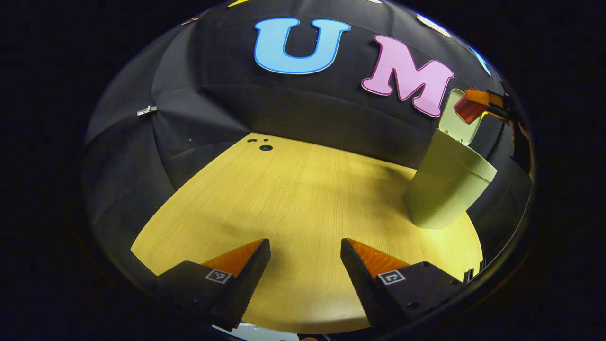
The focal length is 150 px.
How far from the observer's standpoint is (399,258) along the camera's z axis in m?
0.253

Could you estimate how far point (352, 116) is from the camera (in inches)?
20.60

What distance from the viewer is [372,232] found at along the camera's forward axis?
323mm

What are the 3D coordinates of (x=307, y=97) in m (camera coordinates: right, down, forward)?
(0.016, -0.325, 0.495)

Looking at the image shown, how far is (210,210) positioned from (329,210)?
29.7cm

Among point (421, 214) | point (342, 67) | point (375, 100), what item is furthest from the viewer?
point (375, 100)

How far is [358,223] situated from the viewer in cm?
34.6

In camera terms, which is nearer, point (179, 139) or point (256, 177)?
point (256, 177)

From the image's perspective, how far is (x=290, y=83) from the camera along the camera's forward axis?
0.456 m

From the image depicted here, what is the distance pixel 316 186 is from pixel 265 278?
0.316 metres

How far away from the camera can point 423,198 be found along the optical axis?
333mm

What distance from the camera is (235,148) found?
1.909 feet

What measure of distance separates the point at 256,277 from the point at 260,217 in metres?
0.234

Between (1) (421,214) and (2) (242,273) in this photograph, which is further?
(1) (421,214)

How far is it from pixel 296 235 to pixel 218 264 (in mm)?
228

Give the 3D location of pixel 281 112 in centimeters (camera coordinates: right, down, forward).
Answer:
(-9.0, -28.6, 56.6)

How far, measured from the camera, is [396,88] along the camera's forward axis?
1.255 ft
